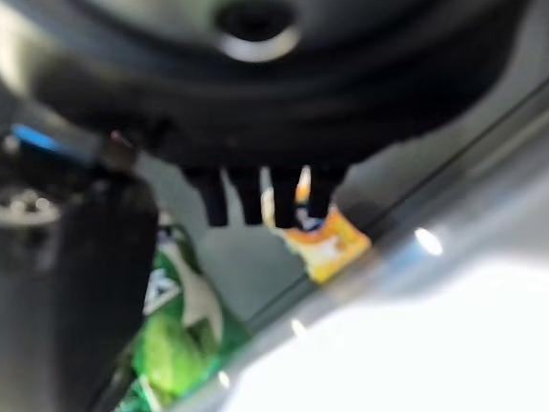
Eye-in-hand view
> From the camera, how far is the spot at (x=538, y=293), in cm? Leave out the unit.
9.9
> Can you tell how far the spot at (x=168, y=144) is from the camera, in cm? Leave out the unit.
6.8
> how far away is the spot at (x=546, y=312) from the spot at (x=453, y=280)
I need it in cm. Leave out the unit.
4.1
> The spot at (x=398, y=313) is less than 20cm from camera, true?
Yes
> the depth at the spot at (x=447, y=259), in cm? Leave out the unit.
9.1
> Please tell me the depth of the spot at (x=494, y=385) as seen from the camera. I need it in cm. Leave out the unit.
9.4
